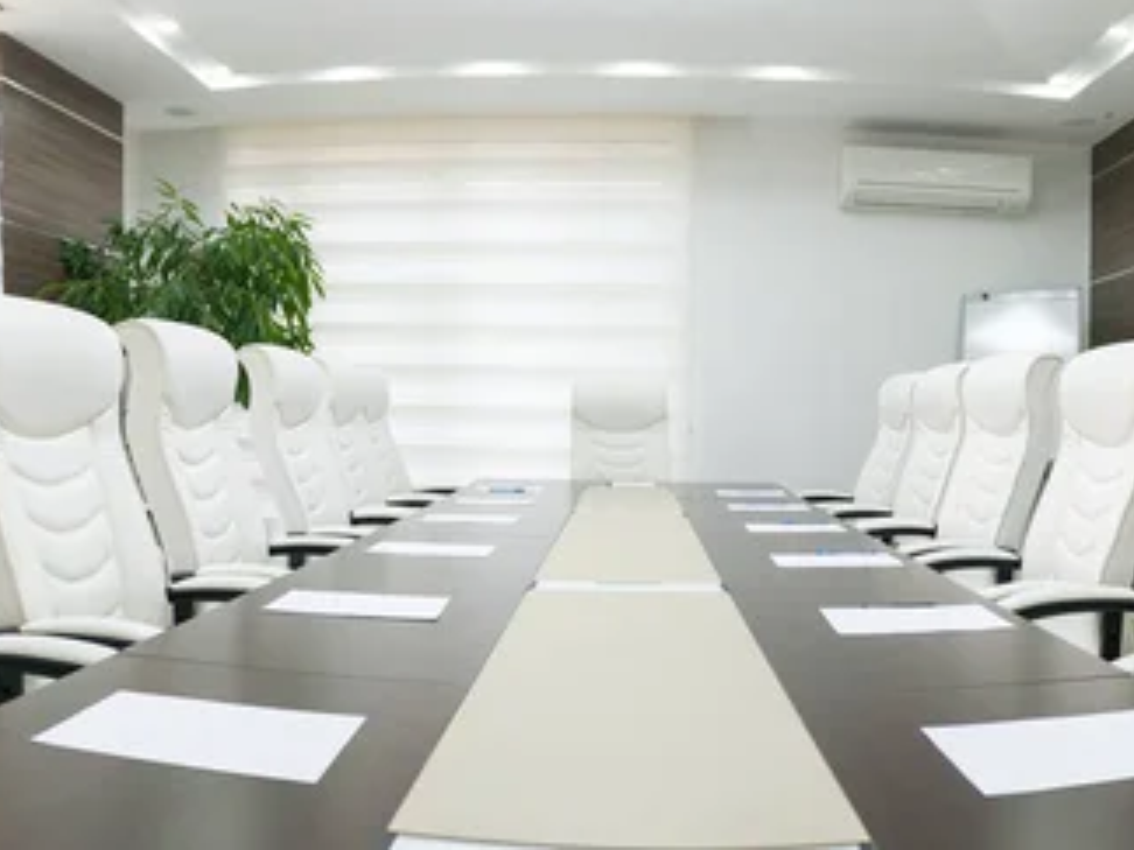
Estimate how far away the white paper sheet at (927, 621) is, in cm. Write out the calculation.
Edges: (827, 621), (1005, 617)
Physical size ≈ 26.4 cm
Size in the image = √((1005 − 827)² + (621 − 617)²) = 178 px
Focal length ≈ 980 px
Distance from the camera = focal length × physical size / size in the image = 980 × 26.4 / 178 = 145.3 cm
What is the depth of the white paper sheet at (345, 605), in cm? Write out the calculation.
Edges: (271, 600), (446, 608)
Physical size ≈ 26.8 cm
Size in the image = √((446 − 271)² + (608 − 600)²) = 175 px
Distance from the camera = focal length × physical size / size in the image = 980 × 26.8 / 175 = 150.1 cm
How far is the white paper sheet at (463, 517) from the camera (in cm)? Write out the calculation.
Edges: (419, 516), (519, 519)
Physical size ≈ 28.5 cm
Size in the image = √((519 − 419)² + (519 − 516)²) = 100 px
Distance from the camera = focal length × physical size / size in the image = 980 × 28.5 / 100 = 279.3 cm
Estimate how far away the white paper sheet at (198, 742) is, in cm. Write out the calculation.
Edges: (61, 721), (342, 751)
Physical size ≈ 24.8 cm
Size in the image = √((342 − 61)² + (751 − 721)²) = 283 px
Distance from the camera = focal length × physical size / size in the image = 980 × 24.8 / 283 = 85.9 cm
